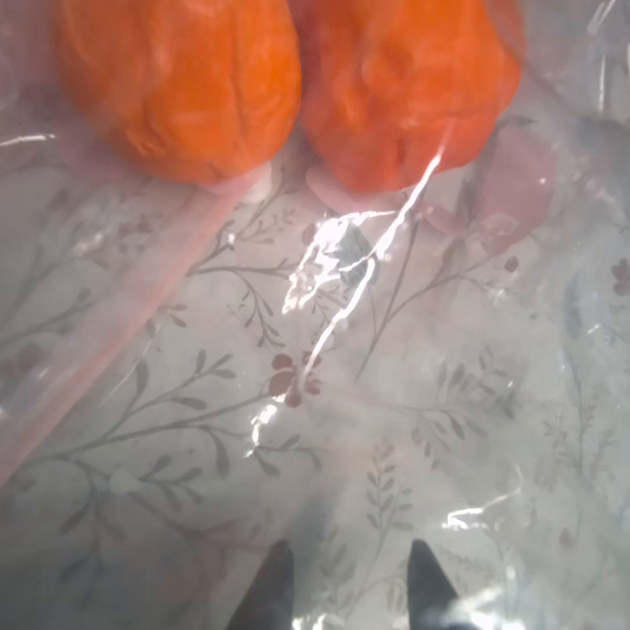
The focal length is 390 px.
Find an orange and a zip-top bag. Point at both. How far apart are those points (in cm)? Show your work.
Orange: pixel (179, 89), depth ≈ 8.7 cm
Zip-top bag: pixel (422, 386), depth ≈ 14.3 cm
Gap across the image ≈ 9.5 cm
Depth gap = 14.3 − 8.7 = 5.6 cm
Total distance = √(gap across the image² + depth gap²) = √(9.5² + 5.6²) = 11.0 cm
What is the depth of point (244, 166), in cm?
10.7
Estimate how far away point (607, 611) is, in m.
0.148
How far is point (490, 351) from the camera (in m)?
0.154
